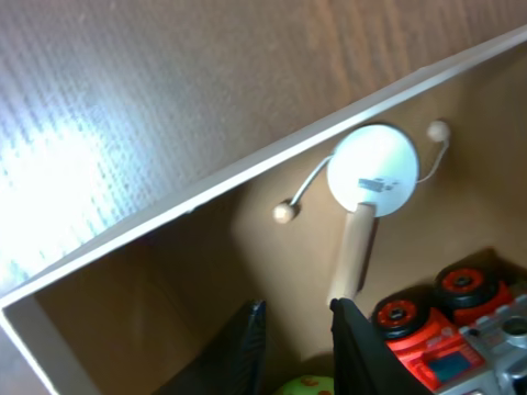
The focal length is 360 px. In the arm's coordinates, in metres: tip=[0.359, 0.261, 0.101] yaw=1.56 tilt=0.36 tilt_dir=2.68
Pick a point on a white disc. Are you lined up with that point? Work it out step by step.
White disc: at (372, 166)
Spot straight below the gripper: (266, 237)
Offset right in the picture ≈ 0.060 m
Offset up in the picture ≈ 0.041 m
Picture right, in the arm's axes = (cos(yaw), sin(yaw)) = (cos(1.56), sin(1.56)) = (0.011, 1.000)
Picture up, in the arm's axes = (-sin(yaw), cos(yaw)) = (-1.000, 0.011)
Move = offset right × picture right + offset up × picture up = 0.060 × (0.011, 1.000) + 0.041 × (-1.000, 0.011) = (-0.040, 0.060) m
New position = tip + move = (0.359, 0.261) + (-0.040, 0.060) = (0.319, 0.321) m
Distance to move = √((-0.040)² + 0.060²) = 0.072 m
Lined up (within 0.02 m)? 0.072 ≥ 0.02, so no
